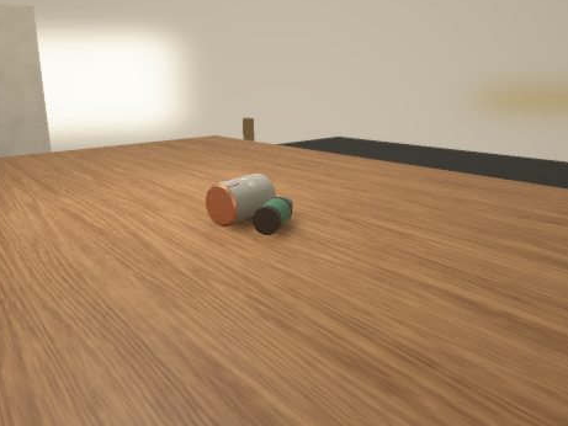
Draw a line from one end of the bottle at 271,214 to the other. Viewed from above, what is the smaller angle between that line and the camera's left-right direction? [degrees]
approximately 73 degrees
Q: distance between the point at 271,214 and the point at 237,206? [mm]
approximately 68 millimetres
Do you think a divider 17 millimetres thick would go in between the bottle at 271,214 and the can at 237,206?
no
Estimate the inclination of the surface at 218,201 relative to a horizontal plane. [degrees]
approximately 90 degrees
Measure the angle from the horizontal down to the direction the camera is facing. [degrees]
approximately 16 degrees
